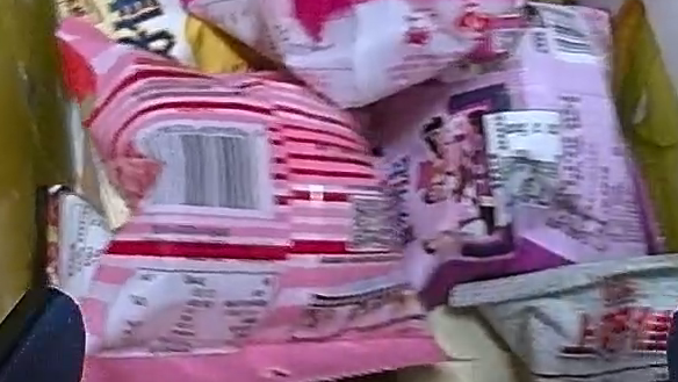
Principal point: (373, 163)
Q: Determine the 3D coordinates of the barcode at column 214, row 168 in the camera frame, defined as x forward, y right, z up, and express them in inches.
A: (6.7, -1.6, -0.7)
